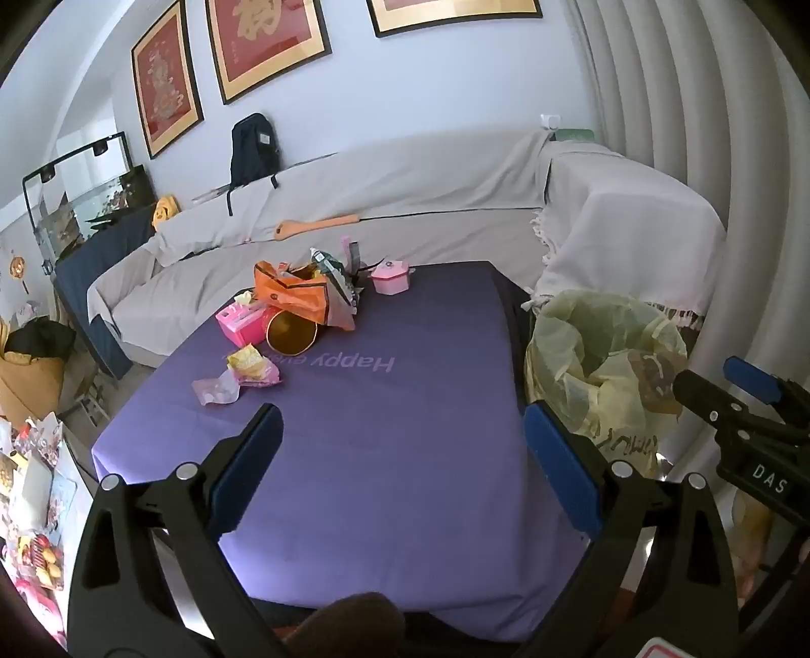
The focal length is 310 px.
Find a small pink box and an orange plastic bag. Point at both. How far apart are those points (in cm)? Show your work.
Small pink box: pixel (392, 275), depth ≈ 50.1 cm
Orange plastic bag: pixel (305, 293), depth ≈ 37.3 cm
Gap across the image ≈ 11.3 cm
Depth gap = 50.1 - 37.3 = 12.8 cm
Straight-line distance = √(gap across the image² + depth gap²) = √(11.3² + 12.8²) = 17.1 cm
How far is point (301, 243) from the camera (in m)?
1.019
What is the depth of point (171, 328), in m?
0.945
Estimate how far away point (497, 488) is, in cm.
20.5
